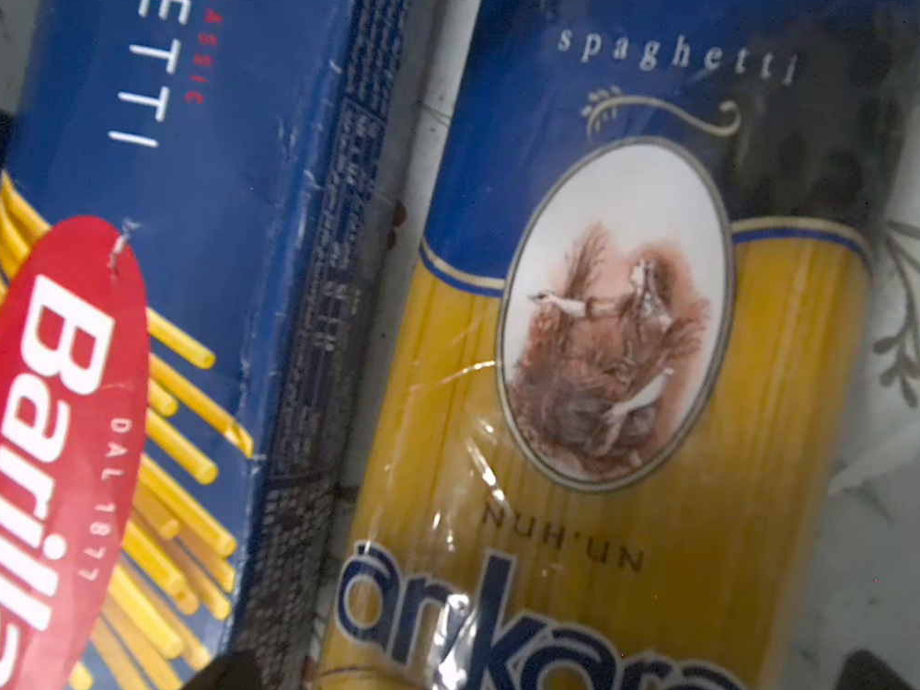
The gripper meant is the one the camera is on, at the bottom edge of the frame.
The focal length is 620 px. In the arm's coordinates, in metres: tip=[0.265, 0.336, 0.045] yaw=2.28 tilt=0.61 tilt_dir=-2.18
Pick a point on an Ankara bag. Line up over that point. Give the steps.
Ankara bag: pixel (613, 579)
Spot straight below the gripper: (548, 664)
Error right in the image ≈ 0.010 m
Error up in the image ≈ 0.014 m
Image right, in the arm's axes = (cos(yaw), sin(yaw)) = (cos(2.28), sin(2.28)) = (-0.651, 0.759)
Image up, in the arm's axes = (-sin(yaw), cos(yaw)) = (-0.759, -0.651)
Move = error right × image right + error up × image up = 0.010 × (-0.651, 0.759) + 0.014 × (-0.759, -0.651) = (-0.017, -0.002) m
New position = tip + move = (0.265, 0.336) + (-0.017, -0.002) = (0.248, 0.334) m
Distance to move = √((-0.017)² + (-0.002)²) = 0.017 m
Already lined up (within 0.02 m)? 0.017 < 0.02, so yes
